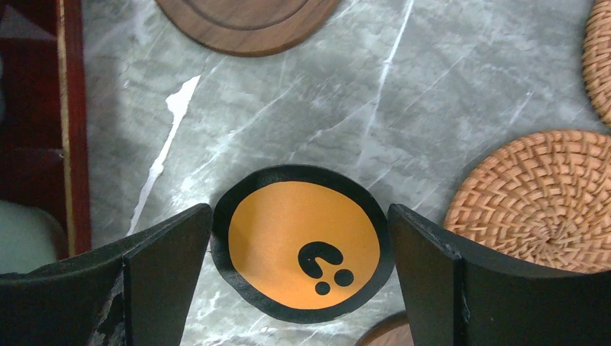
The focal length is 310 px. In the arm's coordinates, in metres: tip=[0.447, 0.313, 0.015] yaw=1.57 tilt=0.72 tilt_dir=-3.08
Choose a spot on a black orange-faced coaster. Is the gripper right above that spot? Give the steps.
Black orange-faced coaster: at (302, 251)
Spot straight below the gripper: (299, 210)
Gap right in the picture ≈ 0.001 m
Gap up in the picture ≈ -0.021 m
Picture right, in the arm's axes = (cos(yaw), sin(yaw)) = (cos(1.57), sin(1.57)) = (0.001, 1.000)
Picture up, in the arm's axes = (-sin(yaw), cos(yaw)) = (-1.000, 0.001)
Move = gap right * picture right + gap up * picture up = 0.001 * (0.001, 1.000) + (-0.021) * (-1.000, 0.001) = (0.021, 0.001) m
Target = tip + move = (0.447, 0.313) + (0.021, 0.001) = (0.468, 0.314) m
Length of the move = sqrt(0.021^2 + 0.001^2) = 0.021 m
Lined up (within 0.02 m)? 0.021 >= 0.02, so no
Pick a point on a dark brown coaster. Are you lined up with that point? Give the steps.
Dark brown coaster: at (251, 28)
Spot straight below the gripper: (299, 210)
Gap right in the picture ≈ -0.020 m
Gap up in the picture ≈ 0.082 m
Picture right, in the arm's axes = (cos(yaw), sin(yaw)) = (cos(1.57), sin(1.57)) = (0.001, 1.000)
Picture up, in the arm's axes = (-sin(yaw), cos(yaw)) = (-1.000, 0.001)
Move = gap right * picture right + gap up * picture up = -0.020 * (0.001, 1.000) + 0.082 * (-1.000, 0.001) = (-0.082, -0.020) m
Target = tip + move = (0.447, 0.313) + (-0.082, -0.020) = (0.365, 0.293) m
Length of the move = sqrt((-0.082)^2 + (-0.020)^2) = 0.084 m
Lined up (within 0.02 m)? 0.084 >= 0.02, so no
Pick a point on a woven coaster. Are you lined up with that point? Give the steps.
Woven coaster: at (529, 207)
Spot straight below the gripper: (299, 210)
Gap right in the picture ≈ 0.109 m
Gap up in the picture ≈ 0.002 m
Picture right, in the arm's axes = (cos(yaw), sin(yaw)) = (cos(1.57), sin(1.57)) = (0.001, 1.000)
Picture up, in the arm's axes = (-sin(yaw), cos(yaw)) = (-1.000, 0.001)
Move = gap right * picture right + gap up * picture up = 0.109 * (0.001, 1.000) + 0.002 * (-1.000, 0.001) = (-0.002, 0.109) m
Target = tip + move = (0.447, 0.313) + (-0.002, 0.109) = (0.445, 0.422) m
Length of the move = sqrt((-0.002)^2 + 0.109^2) = 0.109 m
Lined up (within 0.02 m)? 0.109 >= 0.02, so no
